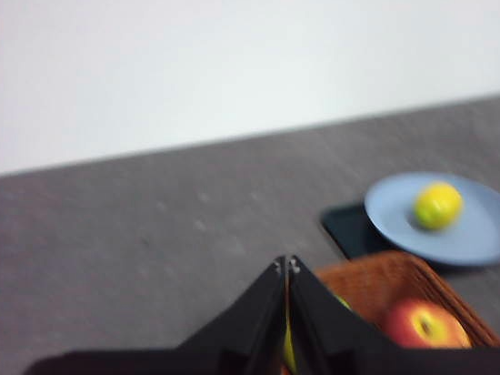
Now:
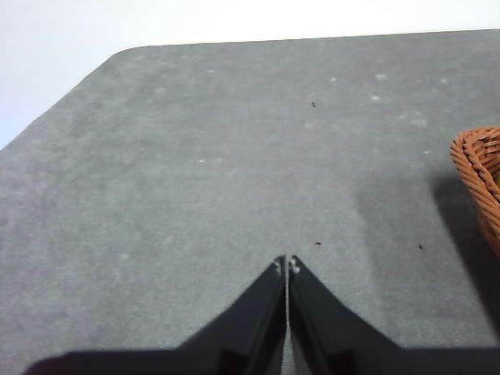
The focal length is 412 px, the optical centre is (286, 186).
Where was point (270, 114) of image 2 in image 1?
[101, 260]
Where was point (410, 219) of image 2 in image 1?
hidden
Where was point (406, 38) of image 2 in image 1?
[225, 147]
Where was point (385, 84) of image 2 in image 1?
[207, 206]
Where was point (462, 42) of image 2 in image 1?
[269, 148]
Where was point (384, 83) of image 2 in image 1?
[207, 205]
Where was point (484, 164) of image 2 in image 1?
hidden
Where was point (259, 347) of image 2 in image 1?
on the gripper
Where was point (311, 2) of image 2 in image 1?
[133, 122]
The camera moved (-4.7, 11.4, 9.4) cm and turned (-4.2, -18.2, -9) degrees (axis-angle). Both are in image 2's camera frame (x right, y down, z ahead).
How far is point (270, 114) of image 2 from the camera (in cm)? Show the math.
Match in image 1: (101, 260)
Lens distortion: small
With the camera's turn undone = (101, 260) rotated by (4.2, 18.2, 9) degrees = (237, 207)
Parallax in y = 207 - 114 = 93 px
Pixels from centre = 207 - 186 = 21 px
Depth = (focal length · move down - pixels from centre · move ahead) / parallax = (412 · 11.4 - 21 · 9.4) / 93 = (4696.8 - 197.4) / 93 = 4499.4 / 93 = 48.4 cm
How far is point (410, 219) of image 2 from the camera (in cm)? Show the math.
Match in image 1: hidden, so can't triangulate
Depth by eye ≈ 31.9 cm
